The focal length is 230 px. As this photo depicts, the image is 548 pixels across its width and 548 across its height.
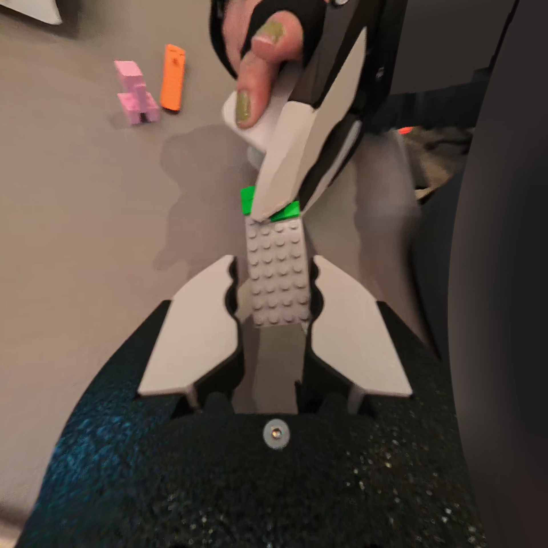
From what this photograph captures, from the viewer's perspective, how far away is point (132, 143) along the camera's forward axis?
0.19 meters

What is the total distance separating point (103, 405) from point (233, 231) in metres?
0.16

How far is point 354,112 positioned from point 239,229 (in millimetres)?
120

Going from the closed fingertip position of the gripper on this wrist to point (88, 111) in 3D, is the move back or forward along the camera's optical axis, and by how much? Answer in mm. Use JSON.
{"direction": "forward", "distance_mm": 38}

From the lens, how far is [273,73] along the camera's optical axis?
0.363 feet

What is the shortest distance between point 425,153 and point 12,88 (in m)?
2.48

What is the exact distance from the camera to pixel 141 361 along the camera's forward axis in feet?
0.23

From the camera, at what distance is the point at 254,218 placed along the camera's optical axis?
123mm

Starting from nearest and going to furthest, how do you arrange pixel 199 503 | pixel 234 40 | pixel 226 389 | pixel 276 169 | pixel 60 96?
1. pixel 199 503
2. pixel 226 389
3. pixel 276 169
4. pixel 234 40
5. pixel 60 96

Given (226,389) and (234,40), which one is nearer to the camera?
(226,389)

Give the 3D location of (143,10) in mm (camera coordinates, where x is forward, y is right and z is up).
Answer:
(235, -134, 270)

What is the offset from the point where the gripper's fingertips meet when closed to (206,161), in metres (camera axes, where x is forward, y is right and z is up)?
(0.070, -0.063, 0.096)

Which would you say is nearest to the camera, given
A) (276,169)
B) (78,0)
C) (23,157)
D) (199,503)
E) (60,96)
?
(199,503)

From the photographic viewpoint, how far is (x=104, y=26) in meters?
0.21

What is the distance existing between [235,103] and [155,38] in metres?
0.21

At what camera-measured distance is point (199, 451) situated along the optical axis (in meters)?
0.05

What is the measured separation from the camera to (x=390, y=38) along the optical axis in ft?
0.38

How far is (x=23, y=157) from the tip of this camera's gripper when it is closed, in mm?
183

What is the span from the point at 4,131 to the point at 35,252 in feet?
0.29

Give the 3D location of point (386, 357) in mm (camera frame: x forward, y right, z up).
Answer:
(71, 34, -26)

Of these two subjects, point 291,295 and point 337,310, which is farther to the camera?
point 291,295

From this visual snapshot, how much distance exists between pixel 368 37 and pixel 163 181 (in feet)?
0.54

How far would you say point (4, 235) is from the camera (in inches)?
5.50

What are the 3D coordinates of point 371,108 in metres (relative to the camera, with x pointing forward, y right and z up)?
(0.149, 0.063, 0.107)

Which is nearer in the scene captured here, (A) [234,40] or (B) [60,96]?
(A) [234,40]

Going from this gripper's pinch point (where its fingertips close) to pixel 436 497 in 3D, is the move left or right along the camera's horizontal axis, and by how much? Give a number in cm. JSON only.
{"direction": "right", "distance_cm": 2.9}

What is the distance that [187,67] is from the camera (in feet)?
0.78
